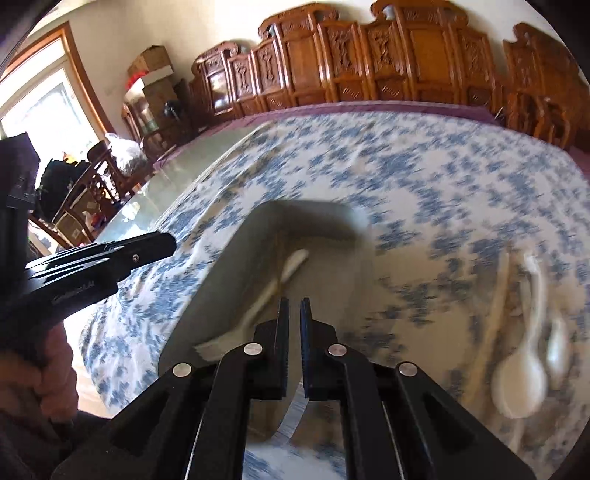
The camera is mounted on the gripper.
Distance, the tablecloth at (406, 174) to the surface at (394, 399)?
They're about 31.5 centimetres apart.
What is the true 3D distance from the white spoon at (284, 273) to the tray at (240, 259)?
My estimate is 4.8 centimetres.
How much distance lies between the surface at (357, 322) and the surface at (262, 149), point to point?
About 45.3 centimetres.
